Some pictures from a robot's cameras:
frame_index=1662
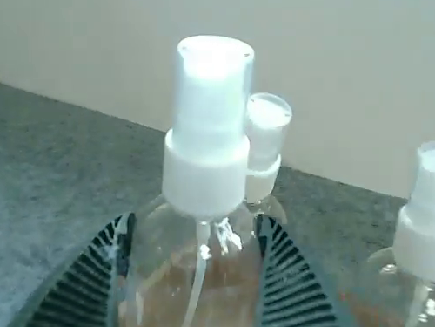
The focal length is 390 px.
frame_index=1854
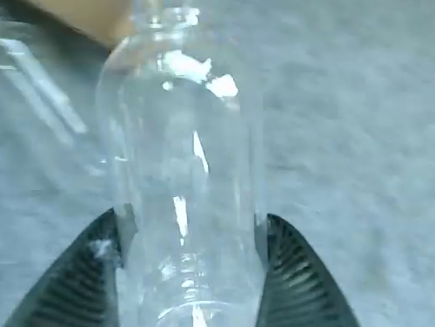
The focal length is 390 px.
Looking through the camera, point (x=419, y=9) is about 10.1 inches away.
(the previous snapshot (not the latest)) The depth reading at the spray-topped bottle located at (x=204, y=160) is 3.9 inches.
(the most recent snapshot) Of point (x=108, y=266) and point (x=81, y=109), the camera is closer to point (x=108, y=266).
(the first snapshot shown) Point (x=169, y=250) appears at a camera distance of 4.4 inches.
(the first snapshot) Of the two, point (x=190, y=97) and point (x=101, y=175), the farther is point (x=101, y=175).
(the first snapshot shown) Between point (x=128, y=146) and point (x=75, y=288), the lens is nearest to point (x=75, y=288).
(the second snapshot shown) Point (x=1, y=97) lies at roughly 8.8 inches from the camera.
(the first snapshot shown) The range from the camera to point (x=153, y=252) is 4.4 inches.
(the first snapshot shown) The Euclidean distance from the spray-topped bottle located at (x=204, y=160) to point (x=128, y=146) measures 12.3 inches.
